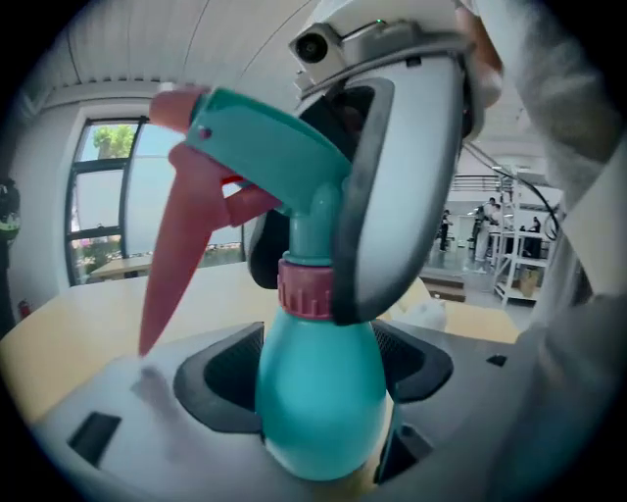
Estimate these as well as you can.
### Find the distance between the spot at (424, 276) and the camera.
2.12 meters.

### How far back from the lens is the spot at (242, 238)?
2.30 meters.

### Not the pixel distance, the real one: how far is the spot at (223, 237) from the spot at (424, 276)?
3.32 meters.

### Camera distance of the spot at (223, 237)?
2.10 meters.

